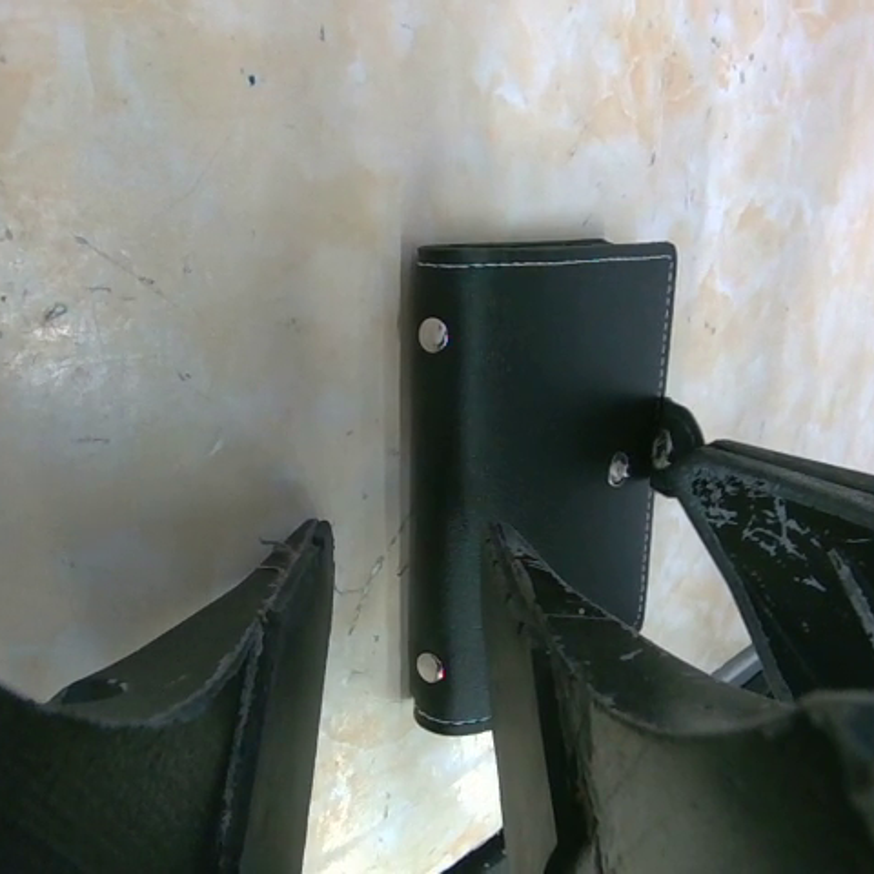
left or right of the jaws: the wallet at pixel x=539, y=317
right
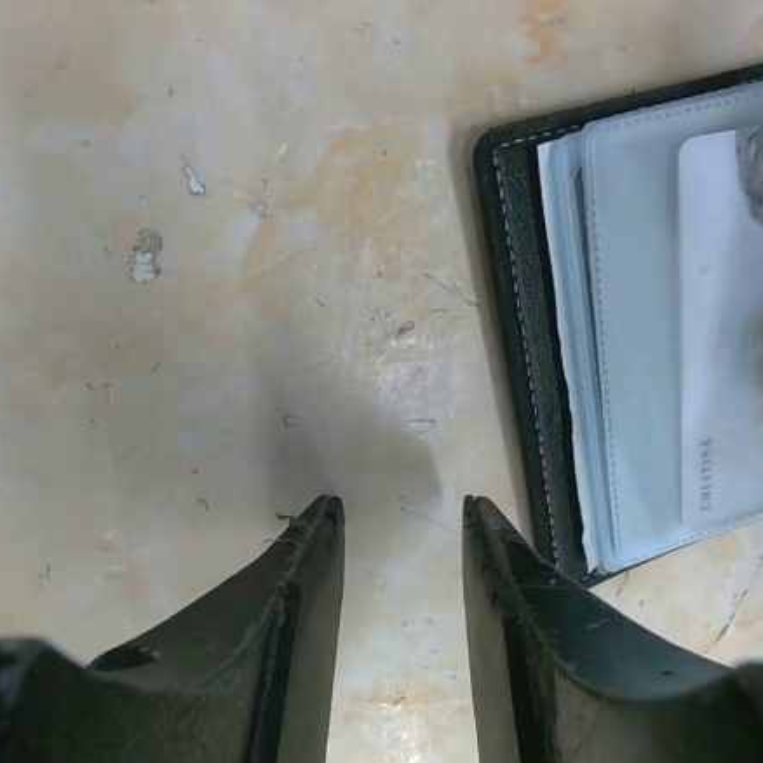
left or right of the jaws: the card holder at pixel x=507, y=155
right
